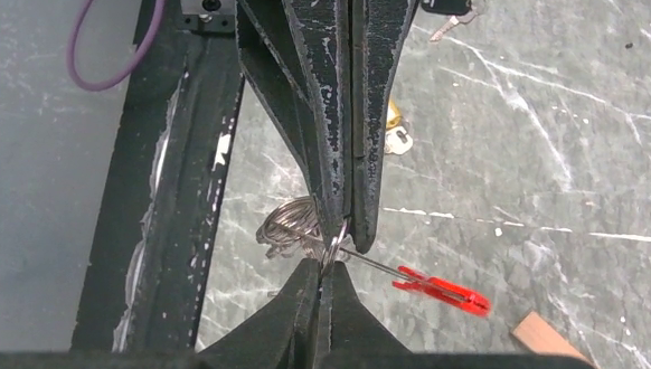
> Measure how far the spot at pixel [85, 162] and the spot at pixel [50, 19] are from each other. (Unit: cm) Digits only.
17.4
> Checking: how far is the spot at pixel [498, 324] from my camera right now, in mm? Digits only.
399
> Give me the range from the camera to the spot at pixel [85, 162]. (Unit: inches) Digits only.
19.5
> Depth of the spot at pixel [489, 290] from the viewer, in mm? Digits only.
407
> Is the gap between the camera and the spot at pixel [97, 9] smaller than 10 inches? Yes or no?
No
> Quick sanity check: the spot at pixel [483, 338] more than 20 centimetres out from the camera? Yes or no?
Yes
